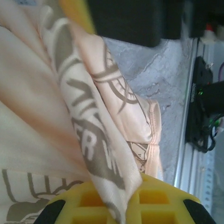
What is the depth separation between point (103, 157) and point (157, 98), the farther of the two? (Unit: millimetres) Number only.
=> 206
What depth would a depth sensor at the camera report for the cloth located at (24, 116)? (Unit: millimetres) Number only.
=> 118
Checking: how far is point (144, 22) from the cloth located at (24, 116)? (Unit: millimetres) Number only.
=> 90
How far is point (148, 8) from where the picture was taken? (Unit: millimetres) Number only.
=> 78
